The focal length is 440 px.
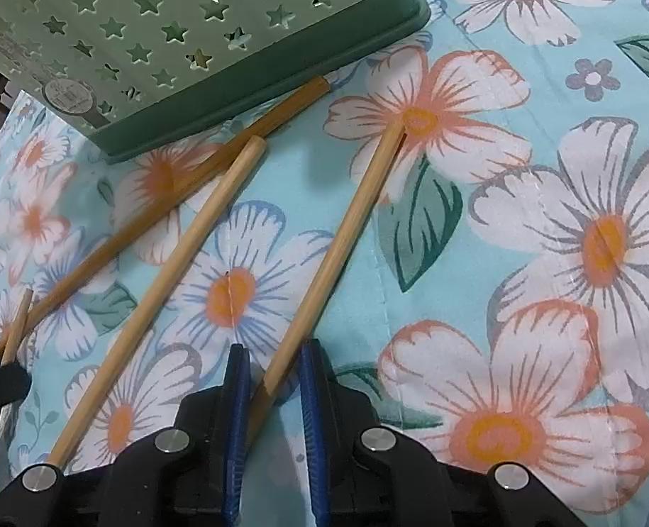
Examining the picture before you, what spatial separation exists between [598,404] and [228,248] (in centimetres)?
12.1

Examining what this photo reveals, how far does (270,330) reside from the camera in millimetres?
128

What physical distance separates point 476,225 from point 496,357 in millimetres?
36

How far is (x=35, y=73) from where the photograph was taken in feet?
0.489

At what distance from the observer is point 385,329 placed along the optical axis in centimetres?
11.4

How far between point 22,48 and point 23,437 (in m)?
0.175

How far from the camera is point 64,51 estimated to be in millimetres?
141

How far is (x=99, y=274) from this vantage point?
0.169m

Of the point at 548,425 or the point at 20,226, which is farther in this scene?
the point at 20,226

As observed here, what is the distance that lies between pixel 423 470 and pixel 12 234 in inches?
10.33

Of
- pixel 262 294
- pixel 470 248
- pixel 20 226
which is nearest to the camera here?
pixel 470 248

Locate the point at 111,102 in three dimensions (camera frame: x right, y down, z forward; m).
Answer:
(-0.096, -0.074, 0.172)

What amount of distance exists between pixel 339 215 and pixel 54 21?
13.3 centimetres

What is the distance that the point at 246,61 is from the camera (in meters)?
0.159

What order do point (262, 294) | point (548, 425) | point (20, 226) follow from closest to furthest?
point (548, 425), point (262, 294), point (20, 226)

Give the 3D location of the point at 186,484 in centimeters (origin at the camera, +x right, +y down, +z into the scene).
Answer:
(-2.4, 4.1, 7.0)

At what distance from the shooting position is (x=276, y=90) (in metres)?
0.168

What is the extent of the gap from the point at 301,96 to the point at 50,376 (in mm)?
159

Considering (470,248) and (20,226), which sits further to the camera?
(20,226)

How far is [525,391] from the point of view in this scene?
9.1 cm

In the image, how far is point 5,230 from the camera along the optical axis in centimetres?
22.4

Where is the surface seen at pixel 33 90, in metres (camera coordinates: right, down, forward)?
(-0.134, -0.082, 0.159)

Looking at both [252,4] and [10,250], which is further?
[10,250]
